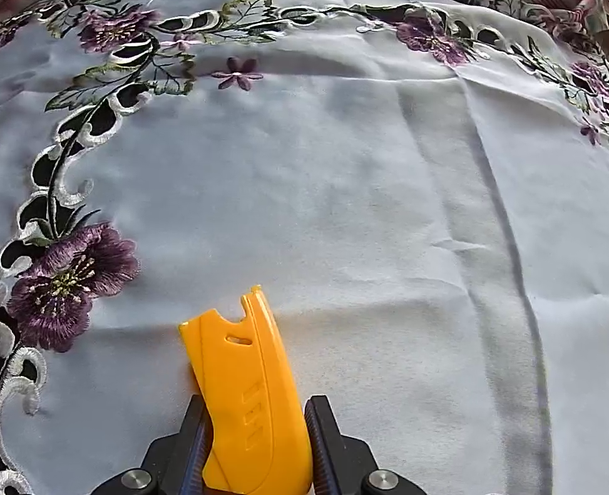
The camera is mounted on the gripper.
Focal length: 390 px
In camera coordinates, the point at <314, 217> has a depth of 15.8cm.
In the depth comparison of the point at <20, 437> and the point at <92, 270>, the closer one is the point at <20, 437>.
The camera sees the point at <210, 223> at a depth of 15.2cm.
Seen from the camera, the point at <27, 114> lies at a depth of 17.9cm.
Comparing the point at <245, 433> with the point at <272, 141>, the object at greater depth is the point at <272, 141>.
Going straight from the point at <20, 437> to the point at <272, 141> covers 16.7cm.
